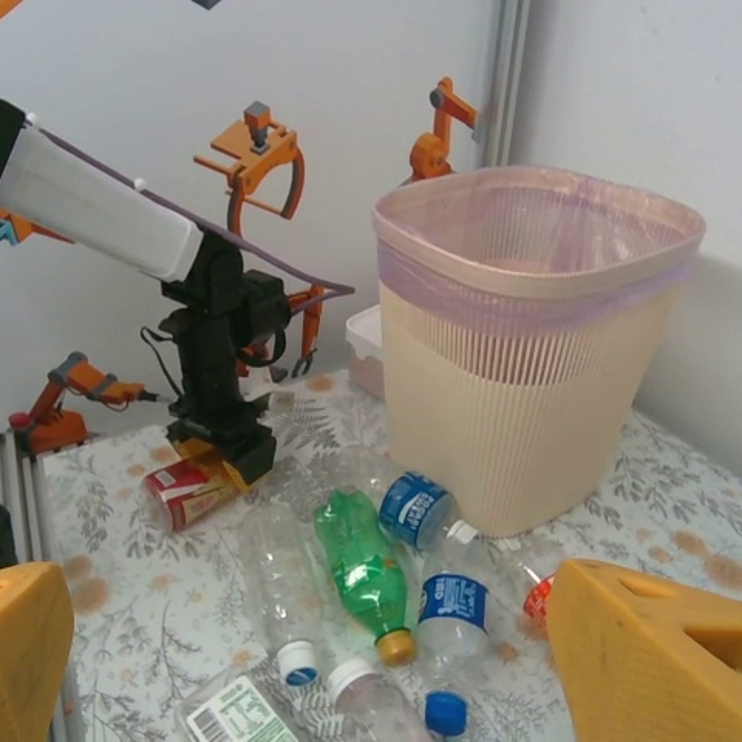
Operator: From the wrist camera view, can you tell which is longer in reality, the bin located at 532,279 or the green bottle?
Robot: the bin
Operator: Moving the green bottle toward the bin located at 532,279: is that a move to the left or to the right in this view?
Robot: right
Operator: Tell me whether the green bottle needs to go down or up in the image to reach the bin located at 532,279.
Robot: up
